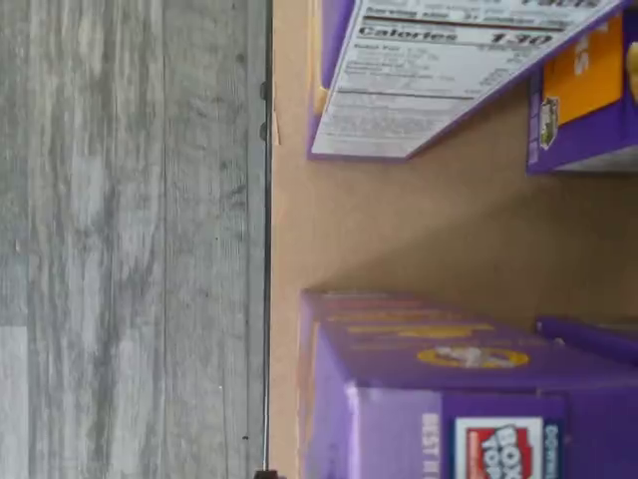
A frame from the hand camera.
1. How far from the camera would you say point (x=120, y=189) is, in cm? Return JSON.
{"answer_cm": 34.6}
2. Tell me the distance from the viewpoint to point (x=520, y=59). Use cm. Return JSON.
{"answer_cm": 12.7}
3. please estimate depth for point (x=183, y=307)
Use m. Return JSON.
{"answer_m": 0.350}
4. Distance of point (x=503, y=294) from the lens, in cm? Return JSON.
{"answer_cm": 29.1}
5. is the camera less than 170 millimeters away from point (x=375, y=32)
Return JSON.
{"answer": true}
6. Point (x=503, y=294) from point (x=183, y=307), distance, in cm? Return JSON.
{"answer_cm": 17.9}
